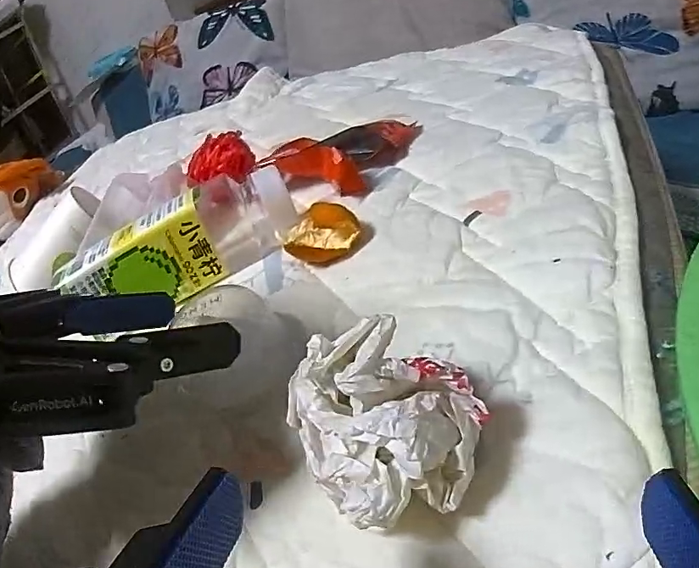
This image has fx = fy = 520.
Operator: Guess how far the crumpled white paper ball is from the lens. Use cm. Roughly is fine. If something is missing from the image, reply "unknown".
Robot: 14 cm
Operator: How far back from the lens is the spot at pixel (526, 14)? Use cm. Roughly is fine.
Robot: 99 cm
